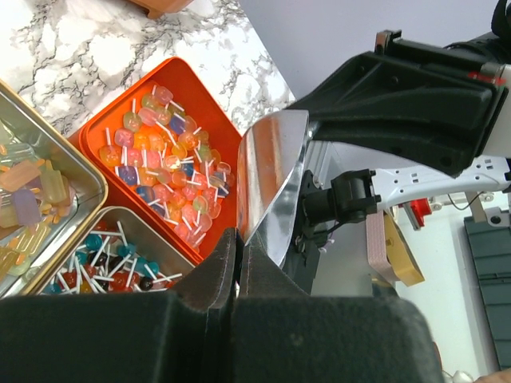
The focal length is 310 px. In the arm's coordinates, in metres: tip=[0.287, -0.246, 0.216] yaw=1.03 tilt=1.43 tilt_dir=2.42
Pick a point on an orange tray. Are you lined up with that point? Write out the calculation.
Orange tray: pixel (172, 73)
Spot straight below the gripper: (79, 281)
Offset right in the image: about 0.039 m
Offset up in the image: about 0.252 m
Image right, in the arm's axes = (cos(yaw), sin(yaw)) = (cos(1.03), sin(1.03)) = (0.515, 0.857)
Image up, in the arm's axes = (-sin(yaw), cos(yaw)) = (-0.857, 0.515)
Move = offset right * image right + offset up * image up = 0.039 * (0.515, 0.857) + 0.252 * (-0.857, 0.515) = (-0.196, 0.163) m
New position = tip + move = (0.287, -0.246) + (-0.196, 0.163) = (0.091, -0.083) m
Distance to move = sqrt((-0.196)^2 + 0.163^2) = 0.255 m
Lined up (within 0.02 m)? 0.255 >= 0.02, so no
